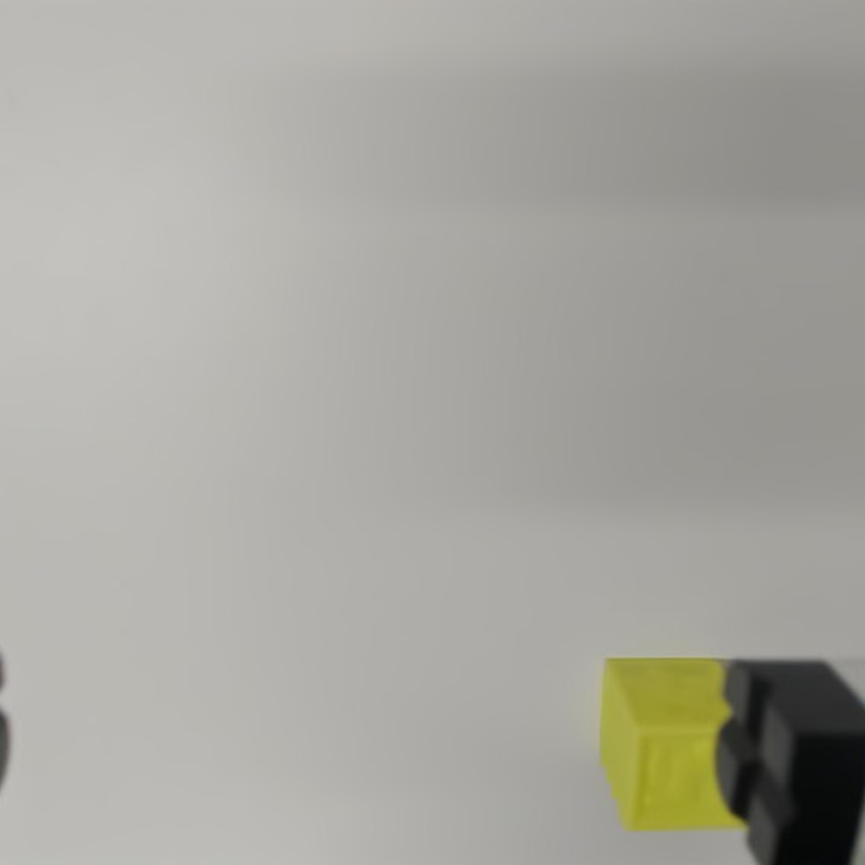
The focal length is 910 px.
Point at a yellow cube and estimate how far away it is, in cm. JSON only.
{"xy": [665, 743], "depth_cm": 39.8}
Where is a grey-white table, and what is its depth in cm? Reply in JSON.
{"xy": [359, 451], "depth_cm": 41.7}
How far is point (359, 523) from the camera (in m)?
0.43
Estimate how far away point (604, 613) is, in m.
0.44
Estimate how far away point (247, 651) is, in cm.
44.8
